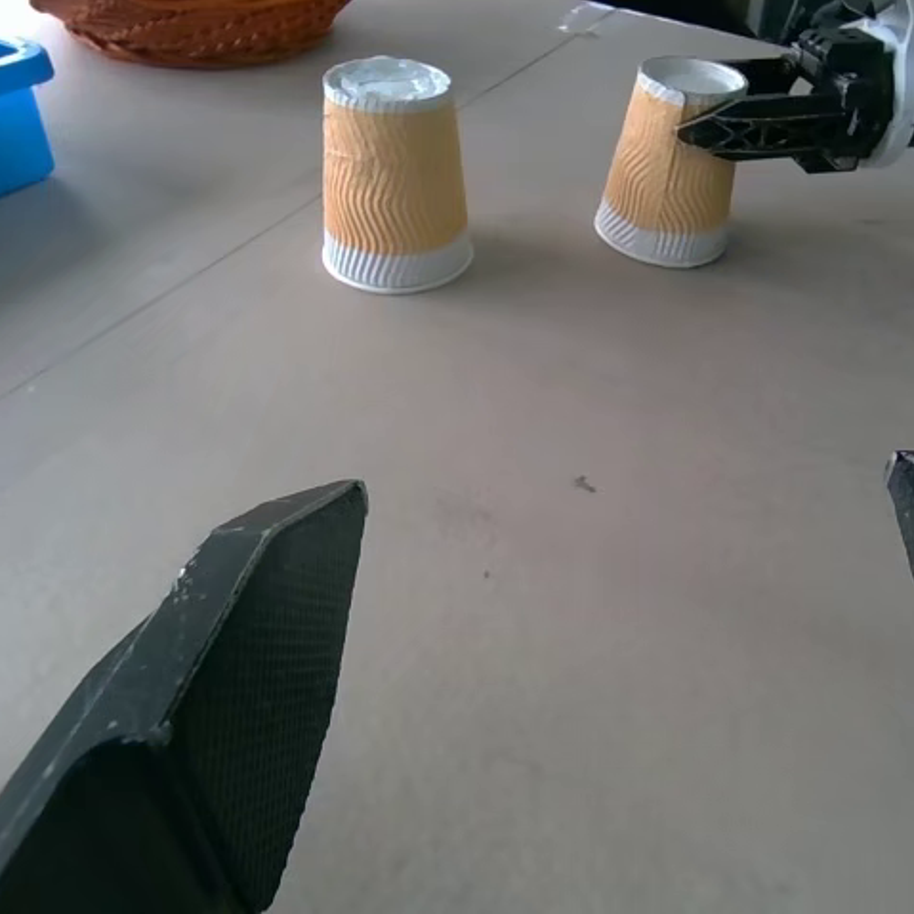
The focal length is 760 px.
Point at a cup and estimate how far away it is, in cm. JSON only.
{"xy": [395, 237], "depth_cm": 33.2}
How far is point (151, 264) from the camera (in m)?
0.347
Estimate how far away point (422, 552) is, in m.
0.243
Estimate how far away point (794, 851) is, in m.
0.186
